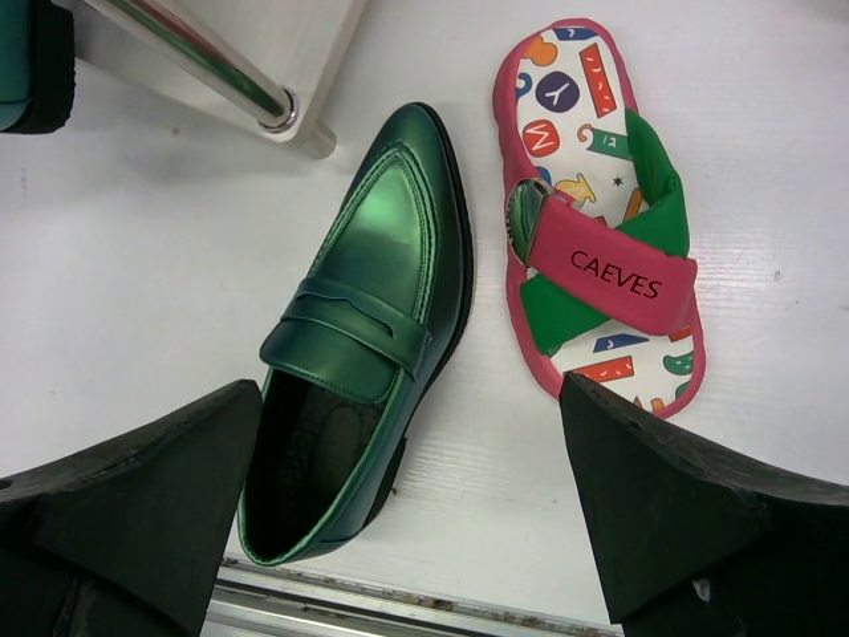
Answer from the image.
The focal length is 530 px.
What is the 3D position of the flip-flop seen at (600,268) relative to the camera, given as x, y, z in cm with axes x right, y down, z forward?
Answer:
(8.8, -2.7, 26.7)
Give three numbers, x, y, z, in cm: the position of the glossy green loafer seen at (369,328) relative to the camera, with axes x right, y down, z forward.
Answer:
(-3.3, 0.3, 30.6)
